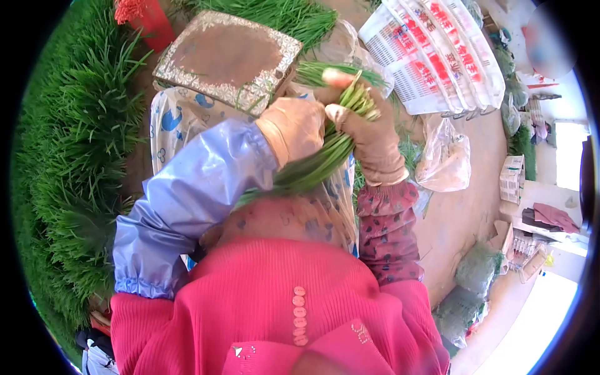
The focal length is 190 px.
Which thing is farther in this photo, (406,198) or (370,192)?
(370,192)

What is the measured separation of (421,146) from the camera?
0.960m

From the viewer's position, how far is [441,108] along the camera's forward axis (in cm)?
68.8

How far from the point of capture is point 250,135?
19.6 centimetres

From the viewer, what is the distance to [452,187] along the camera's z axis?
945 mm

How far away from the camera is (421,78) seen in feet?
2.211

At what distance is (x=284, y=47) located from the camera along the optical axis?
51.1cm

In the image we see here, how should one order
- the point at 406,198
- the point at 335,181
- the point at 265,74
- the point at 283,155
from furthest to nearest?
the point at 265,74 → the point at 335,181 → the point at 406,198 → the point at 283,155

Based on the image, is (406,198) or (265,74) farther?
(265,74)

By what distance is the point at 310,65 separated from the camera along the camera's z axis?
30.13 inches

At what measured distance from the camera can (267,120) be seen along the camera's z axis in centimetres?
21.6

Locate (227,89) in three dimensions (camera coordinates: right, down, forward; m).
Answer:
(-0.217, -0.274, 0.484)

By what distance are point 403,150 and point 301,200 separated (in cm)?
80.6

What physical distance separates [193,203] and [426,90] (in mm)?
1004

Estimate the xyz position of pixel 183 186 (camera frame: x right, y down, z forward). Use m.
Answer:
(-0.124, 0.003, 0.175)

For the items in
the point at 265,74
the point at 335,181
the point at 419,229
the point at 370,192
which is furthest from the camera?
the point at 419,229

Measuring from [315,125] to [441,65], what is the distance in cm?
78.2

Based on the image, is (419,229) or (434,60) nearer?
(434,60)

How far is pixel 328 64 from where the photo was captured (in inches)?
29.65

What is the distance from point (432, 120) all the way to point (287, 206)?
1079 mm

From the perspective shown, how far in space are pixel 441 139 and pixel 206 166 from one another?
1.233m

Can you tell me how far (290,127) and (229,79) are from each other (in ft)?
1.385

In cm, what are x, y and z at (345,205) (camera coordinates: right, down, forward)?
(9.3, 4.8, 39.8)
